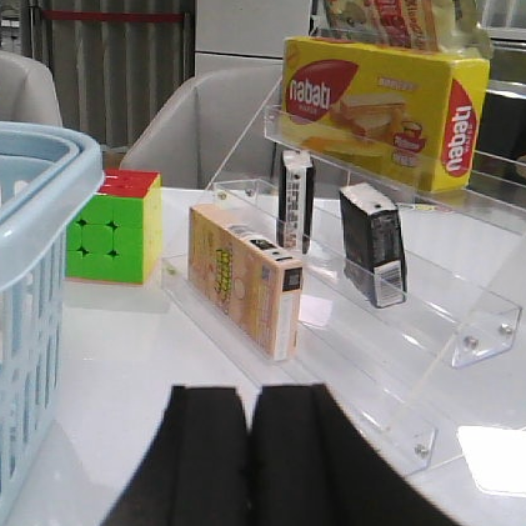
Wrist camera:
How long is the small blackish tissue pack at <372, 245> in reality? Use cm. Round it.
8 cm.

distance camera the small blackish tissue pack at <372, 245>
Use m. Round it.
0.40 m.

